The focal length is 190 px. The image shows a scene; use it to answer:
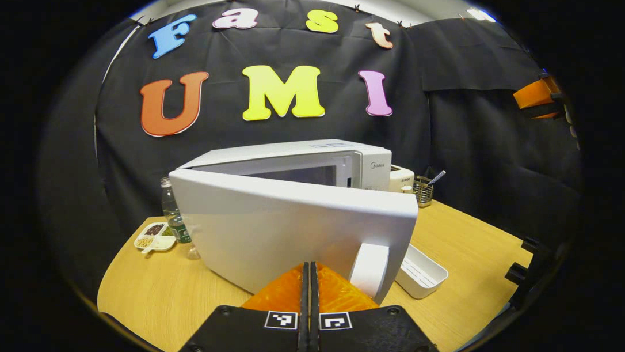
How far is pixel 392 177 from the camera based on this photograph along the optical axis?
0.43m

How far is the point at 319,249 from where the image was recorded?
13.7 centimetres

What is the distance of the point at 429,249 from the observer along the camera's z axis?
345 mm

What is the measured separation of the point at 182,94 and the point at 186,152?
0.27 m

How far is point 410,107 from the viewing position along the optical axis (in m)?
0.84

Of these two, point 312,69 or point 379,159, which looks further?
point 312,69

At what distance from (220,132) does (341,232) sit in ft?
2.11

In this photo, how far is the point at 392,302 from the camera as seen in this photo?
0.21 m

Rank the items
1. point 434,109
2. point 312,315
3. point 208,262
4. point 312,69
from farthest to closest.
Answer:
point 434,109 → point 312,69 → point 208,262 → point 312,315

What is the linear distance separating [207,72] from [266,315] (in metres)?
0.82

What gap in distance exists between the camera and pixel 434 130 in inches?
33.71

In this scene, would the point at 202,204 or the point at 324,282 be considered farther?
the point at 202,204

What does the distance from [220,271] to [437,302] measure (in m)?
0.39

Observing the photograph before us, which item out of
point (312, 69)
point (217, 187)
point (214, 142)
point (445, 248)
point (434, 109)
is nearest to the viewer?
point (217, 187)

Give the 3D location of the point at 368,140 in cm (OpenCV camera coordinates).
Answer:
(26.3, -19.5, 83.3)

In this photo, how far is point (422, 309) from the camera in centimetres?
18.1

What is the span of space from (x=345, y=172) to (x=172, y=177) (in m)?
0.28

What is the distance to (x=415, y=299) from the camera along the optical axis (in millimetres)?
207

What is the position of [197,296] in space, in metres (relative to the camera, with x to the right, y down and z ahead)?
(-0.215, 0.245, 0.214)

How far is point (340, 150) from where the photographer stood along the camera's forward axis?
1.044 feet

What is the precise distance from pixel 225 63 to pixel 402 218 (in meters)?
0.82

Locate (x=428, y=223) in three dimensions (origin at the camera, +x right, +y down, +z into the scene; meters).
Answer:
(0.347, 0.158, 0.454)

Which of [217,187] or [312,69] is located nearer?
[217,187]
